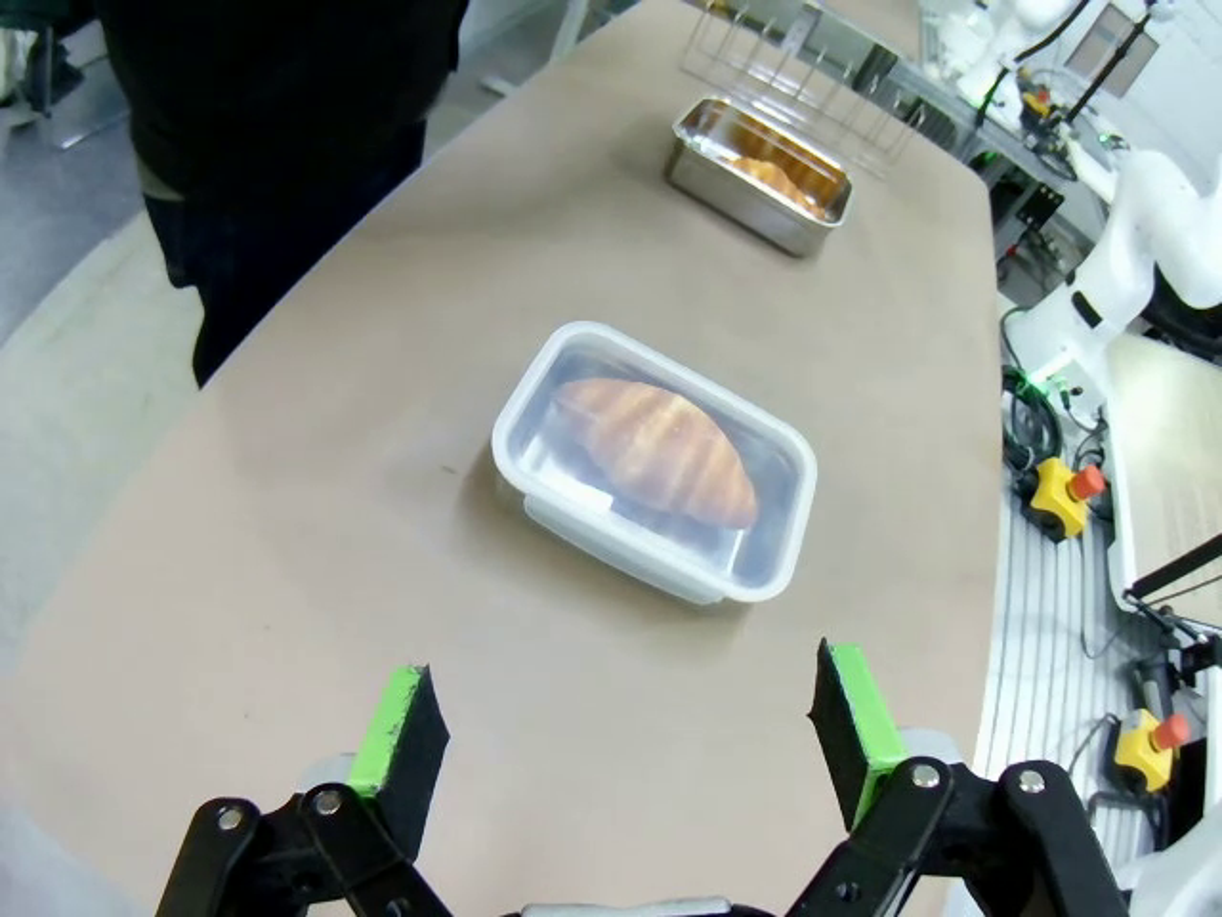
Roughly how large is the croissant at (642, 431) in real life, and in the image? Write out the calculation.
True size ≈ 13.4 cm
Edge pixels: (589, 379), (739, 528)
Size in pixels = √((739 - 589)² + (528 - 379)²) = 211 px
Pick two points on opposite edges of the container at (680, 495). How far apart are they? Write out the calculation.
True size ≈ 19.3 cm
Edge pixels: (515, 392), (798, 549)
Size in pixels = √((798 - 515)² + (549 - 392)²) = 324 px
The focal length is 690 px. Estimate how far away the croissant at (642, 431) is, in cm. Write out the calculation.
Depth = focal length · true size / size in pixels = 690 · 13.4 / 211 = 43.8 cm
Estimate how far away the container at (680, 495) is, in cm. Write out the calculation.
Depth = focal length · true size / size in pixels = 690 · 19.3 / 324 = 41.1 cm
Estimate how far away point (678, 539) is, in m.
0.420
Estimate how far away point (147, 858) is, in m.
0.260
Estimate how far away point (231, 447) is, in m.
0.384
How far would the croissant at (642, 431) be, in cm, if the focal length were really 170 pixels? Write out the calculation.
Depth = focal length · true size / size in pixels = 170 · 13.4 / 211 = 10.8 cm
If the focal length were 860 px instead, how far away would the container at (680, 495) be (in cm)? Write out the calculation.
Depth = focal length · true size / size in pixels = 860 · 19.3 / 324 = 51.2 cm
